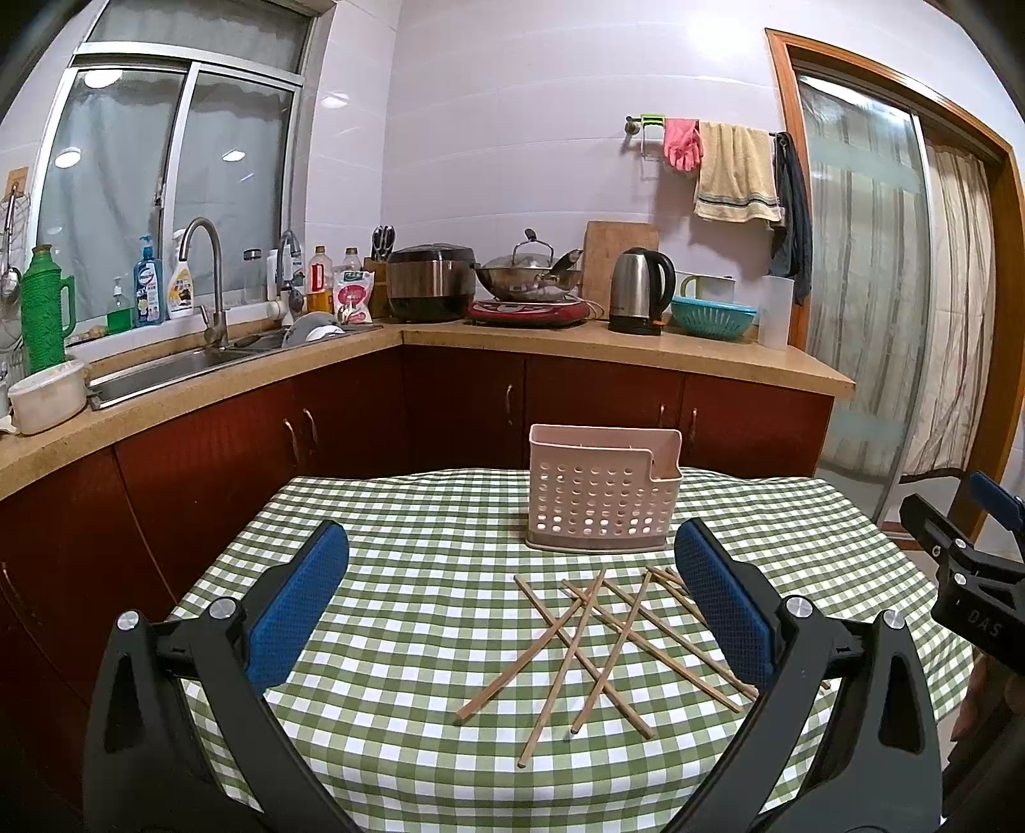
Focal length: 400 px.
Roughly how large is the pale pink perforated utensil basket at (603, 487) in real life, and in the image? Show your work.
Real span: about 15.5 cm
Opposite edges: (602, 551), (606, 427)
Apparent span = sqrt((606 - 602)^2 + (551 - 427)^2) = 124 px
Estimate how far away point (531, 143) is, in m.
1.25
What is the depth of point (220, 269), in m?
0.85
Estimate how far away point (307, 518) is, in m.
0.51
